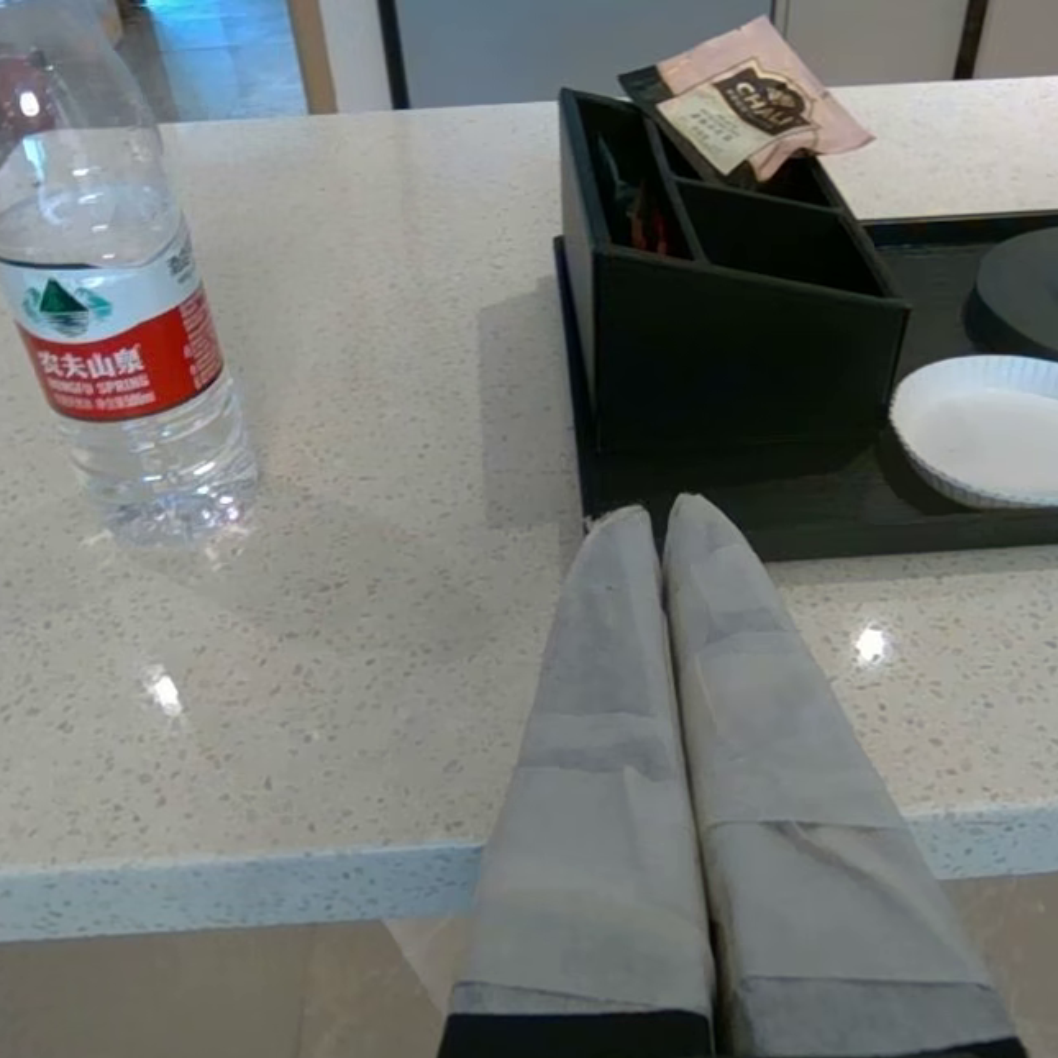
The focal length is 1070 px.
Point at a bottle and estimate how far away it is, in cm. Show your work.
Position in the image: (45, 112)
Edges: (3, 291), (188, 234)
Size in pixels = √((188 - 3)² + (291 - 234)²) = 194 px
Real size ≈ 6.0 cm
Depth = focal length × real size / size in pixels = 1070 × 6.0 / 194 = 33.1 cm
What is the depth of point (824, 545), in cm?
38.5
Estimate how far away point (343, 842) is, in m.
0.315
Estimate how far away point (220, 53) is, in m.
3.301
